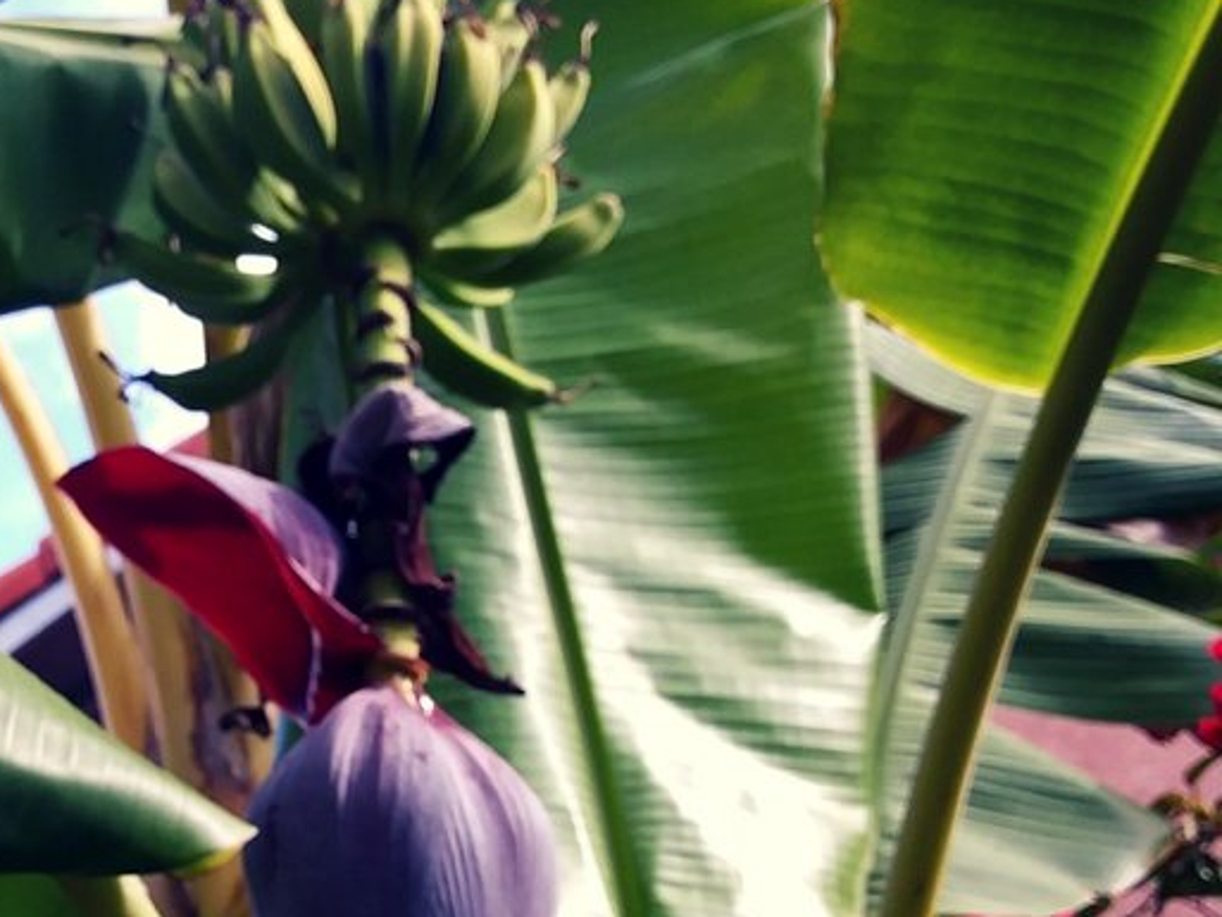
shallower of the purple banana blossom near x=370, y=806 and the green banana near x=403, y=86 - the purple banana blossom
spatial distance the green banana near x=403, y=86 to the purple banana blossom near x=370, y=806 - 0.57 meters
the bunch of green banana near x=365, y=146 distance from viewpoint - 1.93 meters
